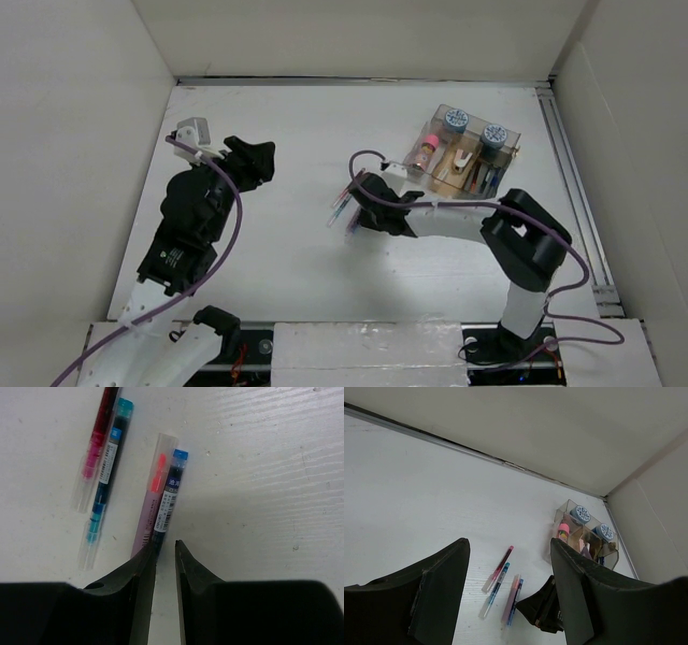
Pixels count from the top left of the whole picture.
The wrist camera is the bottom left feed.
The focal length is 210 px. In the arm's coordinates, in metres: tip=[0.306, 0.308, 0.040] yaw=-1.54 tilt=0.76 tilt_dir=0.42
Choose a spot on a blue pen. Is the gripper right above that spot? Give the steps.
Blue pen: at (169, 494)
Where the gripper would land: (172, 539)
Error right in the image ~ 0.000 m
Error up in the image ~ 0.035 m
Image right, in the arm's axes = (cos(yaw), sin(yaw)) = (cos(-1.54), sin(-1.54)) = (0.031, -1.000)
Image up, in the arm's axes = (-sin(yaw), cos(yaw)) = (1.000, 0.031)
Move = error right * image right + error up * image up = 0.000 * (0.031, -1.000) + 0.035 * (1.000, 0.031) = (0.035, 0.001) m
New position = tip + move = (0.306, 0.308) + (0.035, 0.001) = (0.341, 0.309) m
Distance to move = sqrt(0.035**2 + 0.001**2) = 0.035 m
Lined up (within 0.02 m)? 0.035 >= 0.02, so no
